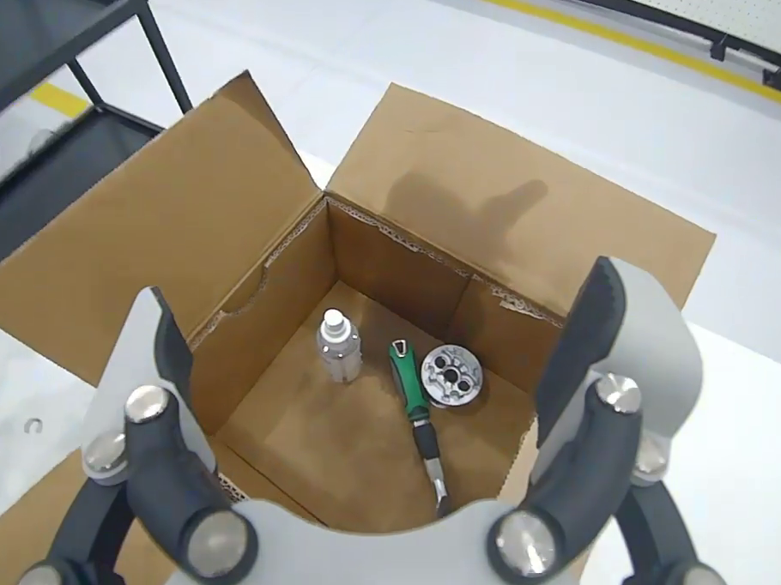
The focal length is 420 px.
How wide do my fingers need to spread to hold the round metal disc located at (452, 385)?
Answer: Roughly 5.8 cm
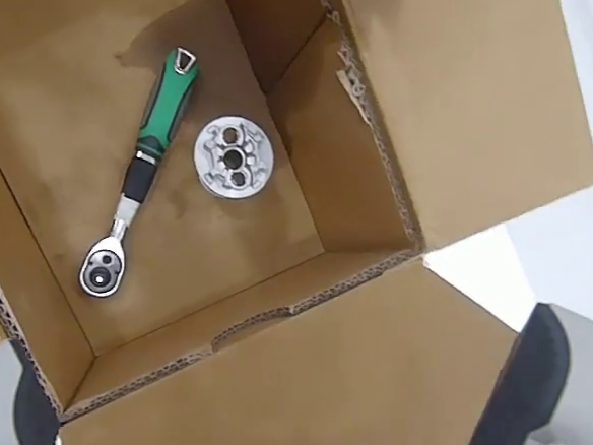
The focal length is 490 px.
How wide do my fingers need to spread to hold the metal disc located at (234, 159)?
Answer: Roughly 6.0 cm
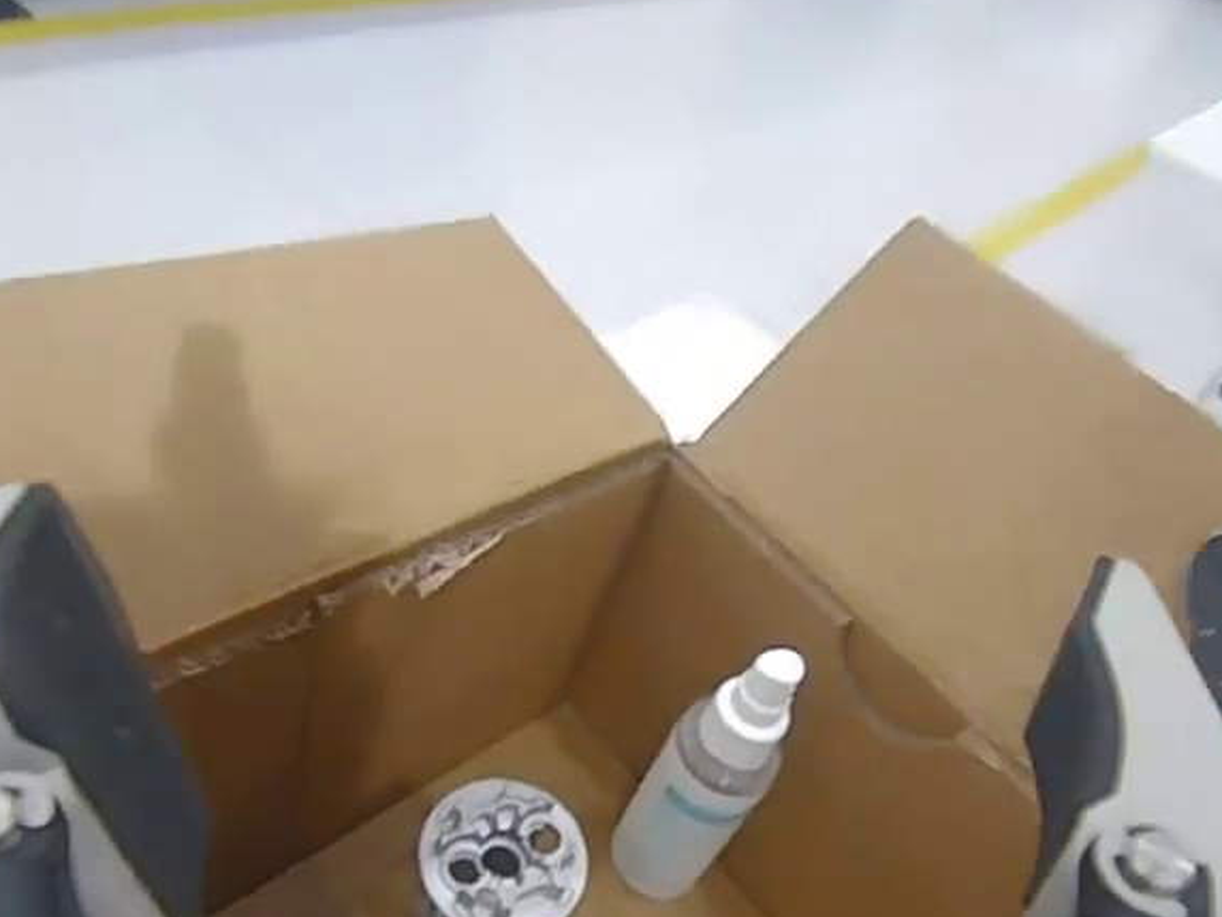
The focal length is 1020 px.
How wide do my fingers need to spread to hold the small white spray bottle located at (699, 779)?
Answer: Roughly 3.8 cm
